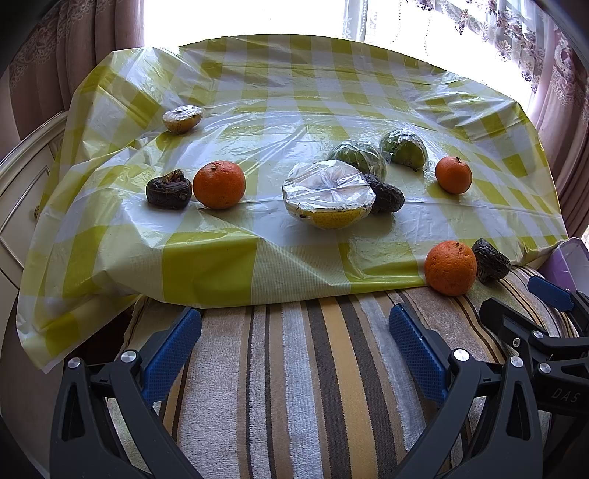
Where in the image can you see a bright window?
(371, 18)

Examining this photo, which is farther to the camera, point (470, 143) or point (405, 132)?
point (470, 143)

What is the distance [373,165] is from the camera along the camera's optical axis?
0.598ft

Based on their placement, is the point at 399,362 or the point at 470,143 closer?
the point at 399,362

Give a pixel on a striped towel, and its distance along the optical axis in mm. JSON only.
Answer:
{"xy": [313, 386], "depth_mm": 92}

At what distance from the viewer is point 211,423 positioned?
0.075 m

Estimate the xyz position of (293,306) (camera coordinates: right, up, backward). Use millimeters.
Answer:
(-1, -35, -126)

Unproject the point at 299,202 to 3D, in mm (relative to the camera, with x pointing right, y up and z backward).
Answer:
(2, 26, -138)

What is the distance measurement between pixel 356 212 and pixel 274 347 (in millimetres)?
90

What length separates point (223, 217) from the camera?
163 mm

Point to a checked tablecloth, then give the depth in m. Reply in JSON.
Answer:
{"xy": [294, 92], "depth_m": 0.425}

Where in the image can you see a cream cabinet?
(22, 177)

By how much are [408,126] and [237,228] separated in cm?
37.6

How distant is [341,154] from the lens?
186mm

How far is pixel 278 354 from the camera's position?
0.342ft

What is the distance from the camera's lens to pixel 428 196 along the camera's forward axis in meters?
0.198

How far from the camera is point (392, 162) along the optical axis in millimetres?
236

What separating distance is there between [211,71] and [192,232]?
50.3 centimetres

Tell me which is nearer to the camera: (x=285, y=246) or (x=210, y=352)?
(x=210, y=352)

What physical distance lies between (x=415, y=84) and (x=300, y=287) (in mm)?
663

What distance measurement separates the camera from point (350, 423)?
0.077 m
